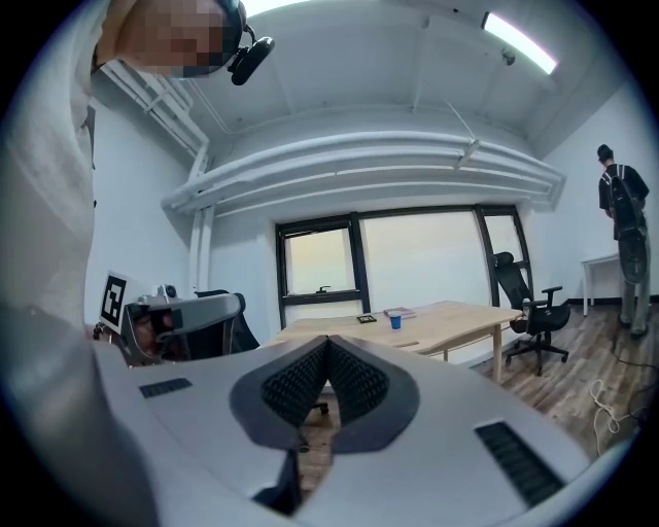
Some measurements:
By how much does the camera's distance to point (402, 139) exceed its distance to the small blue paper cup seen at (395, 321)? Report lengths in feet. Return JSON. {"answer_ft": 0.5}
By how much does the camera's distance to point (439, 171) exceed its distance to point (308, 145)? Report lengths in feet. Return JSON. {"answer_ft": 1.1}
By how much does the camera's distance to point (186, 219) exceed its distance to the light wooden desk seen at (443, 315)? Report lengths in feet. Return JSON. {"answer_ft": 2.3}
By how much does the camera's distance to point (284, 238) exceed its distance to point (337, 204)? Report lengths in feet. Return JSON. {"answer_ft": 1.1}
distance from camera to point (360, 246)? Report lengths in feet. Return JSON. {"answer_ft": 5.3}
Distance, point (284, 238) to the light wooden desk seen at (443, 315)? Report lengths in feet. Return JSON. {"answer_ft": 5.6}
